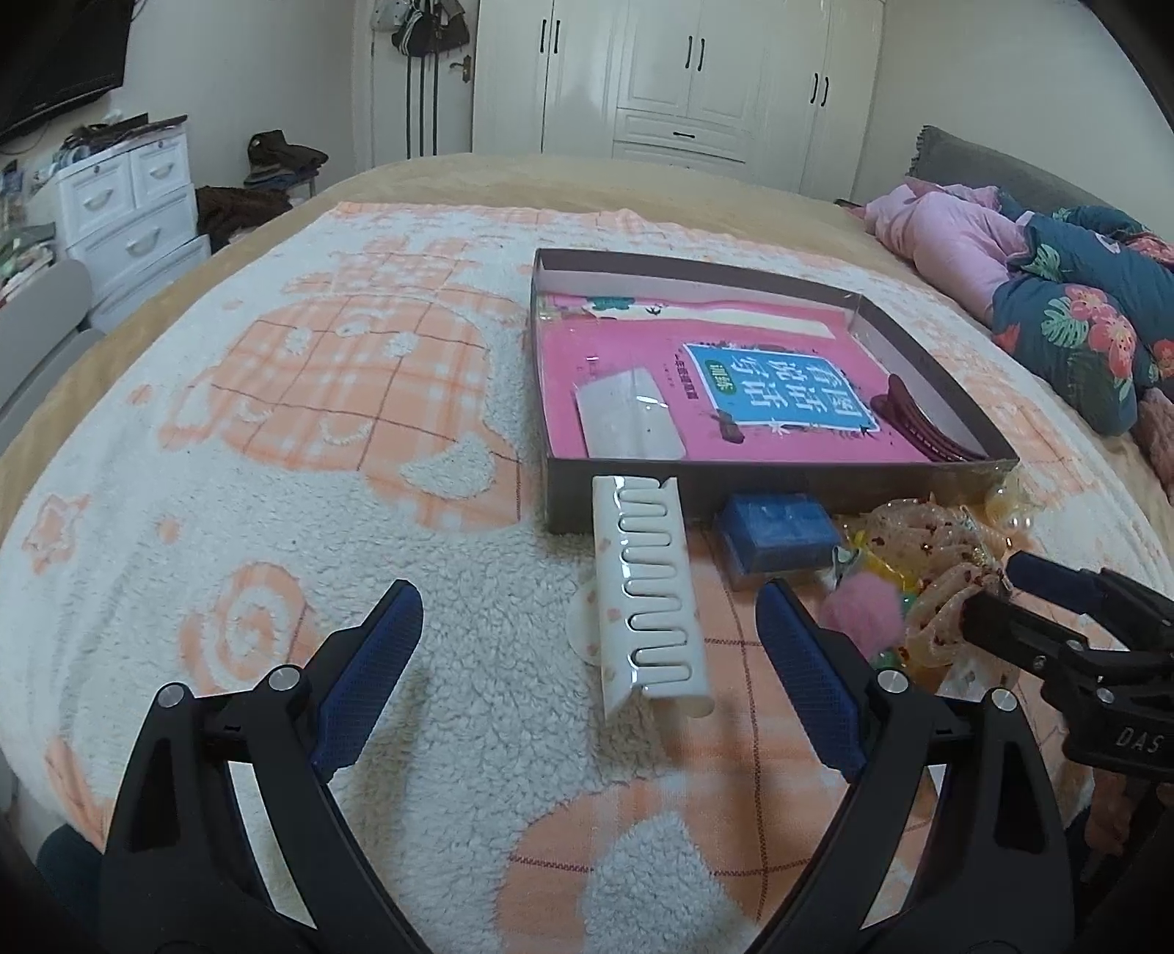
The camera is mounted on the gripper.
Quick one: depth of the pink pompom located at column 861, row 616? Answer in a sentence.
Measured from the camera, the pink pompom located at column 861, row 616 is 119 mm away.
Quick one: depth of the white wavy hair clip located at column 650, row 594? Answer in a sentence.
Measured from the camera, the white wavy hair clip located at column 650, row 594 is 115 mm away.
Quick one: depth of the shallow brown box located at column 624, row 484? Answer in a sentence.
Measured from the camera, the shallow brown box located at column 624, row 484 is 137 mm away.
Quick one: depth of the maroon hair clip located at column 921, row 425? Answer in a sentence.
Measured from the camera, the maroon hair clip located at column 921, row 425 is 246 mm away.
